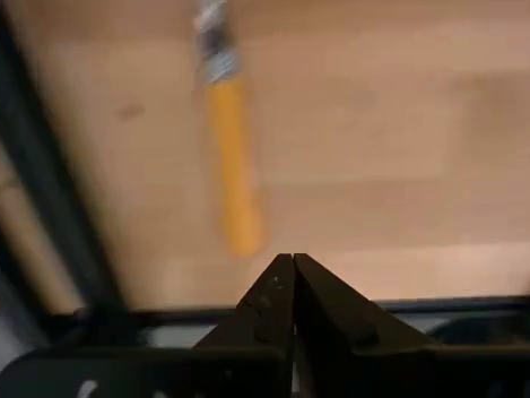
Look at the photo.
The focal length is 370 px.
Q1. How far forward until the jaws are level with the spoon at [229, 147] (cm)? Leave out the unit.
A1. 7.6

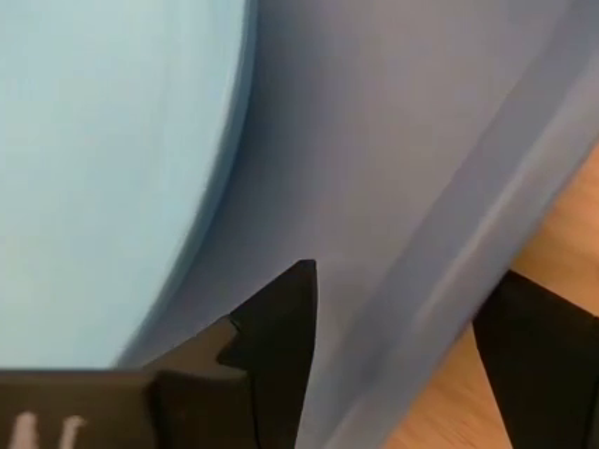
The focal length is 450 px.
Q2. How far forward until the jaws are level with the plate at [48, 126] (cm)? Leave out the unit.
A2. 6.2

